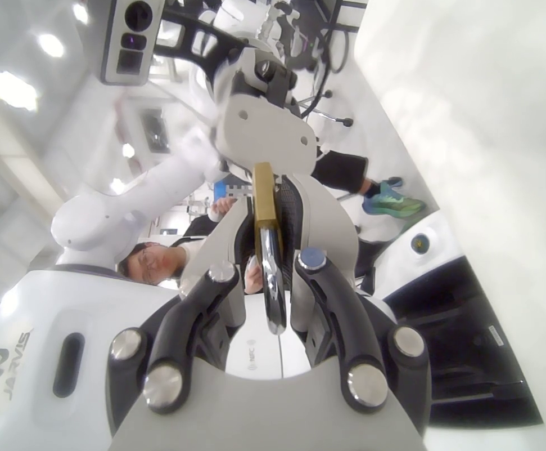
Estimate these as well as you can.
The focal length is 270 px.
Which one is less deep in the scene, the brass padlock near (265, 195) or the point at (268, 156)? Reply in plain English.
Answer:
In the comparison between the brass padlock near (265, 195) and the point at (268, 156), the closer to the camera is the brass padlock near (265, 195).
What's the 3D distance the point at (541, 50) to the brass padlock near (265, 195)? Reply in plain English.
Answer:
Between the point at (541, 50) and the brass padlock near (265, 195), the distance is 9.0 inches.
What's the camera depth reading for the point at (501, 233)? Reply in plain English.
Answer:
The depth of the point at (501, 233) is 8.4 inches.
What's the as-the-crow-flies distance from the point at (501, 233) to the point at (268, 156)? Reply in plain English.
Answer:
In the real scene, the point at (501, 233) and the point at (268, 156) are separated by 8.0 inches, point to point.
